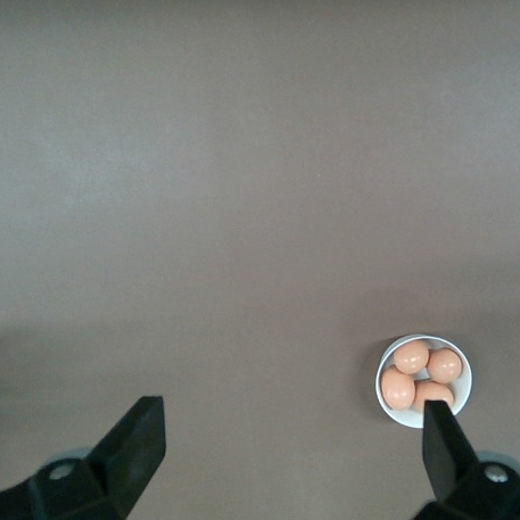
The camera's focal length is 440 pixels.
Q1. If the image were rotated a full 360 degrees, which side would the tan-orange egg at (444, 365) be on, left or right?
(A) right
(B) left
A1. A

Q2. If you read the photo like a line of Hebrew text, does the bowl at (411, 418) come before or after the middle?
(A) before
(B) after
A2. A

